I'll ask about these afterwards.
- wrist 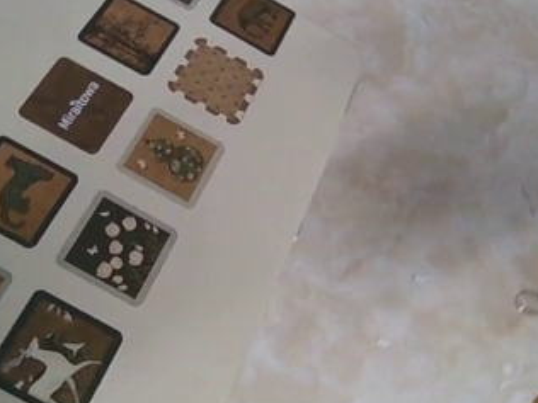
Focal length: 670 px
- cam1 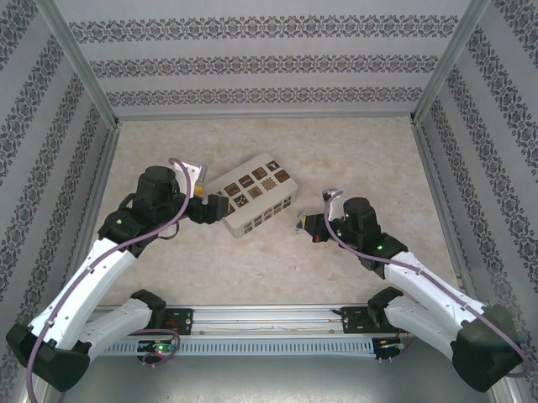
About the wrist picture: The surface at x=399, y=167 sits 45.8 cm from the camera.
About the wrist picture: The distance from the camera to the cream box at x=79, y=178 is 28.1 cm.
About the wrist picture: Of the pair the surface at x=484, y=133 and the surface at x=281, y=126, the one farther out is the surface at x=484, y=133.
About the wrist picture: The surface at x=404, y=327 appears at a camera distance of 40.4 cm.
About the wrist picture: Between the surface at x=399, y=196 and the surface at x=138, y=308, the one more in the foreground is the surface at x=138, y=308.
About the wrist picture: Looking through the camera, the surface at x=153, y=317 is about 26.7 cm away.
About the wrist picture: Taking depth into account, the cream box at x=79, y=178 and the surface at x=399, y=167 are 24.4 cm apart.
